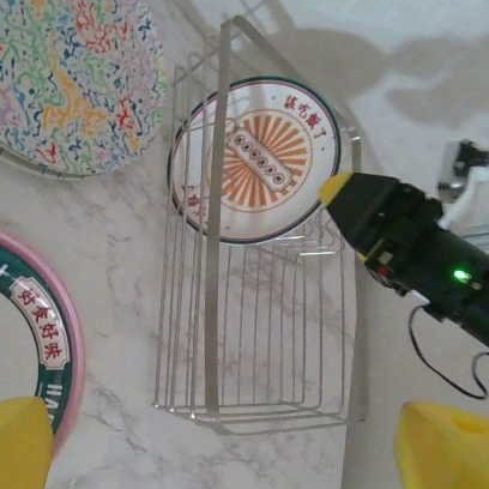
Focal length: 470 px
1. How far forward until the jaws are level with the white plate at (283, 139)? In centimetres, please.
41.3 cm.
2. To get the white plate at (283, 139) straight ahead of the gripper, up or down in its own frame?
Shift down.
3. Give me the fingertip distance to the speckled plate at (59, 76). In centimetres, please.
approx 39.2 cm
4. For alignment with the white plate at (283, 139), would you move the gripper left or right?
I'm going with right.
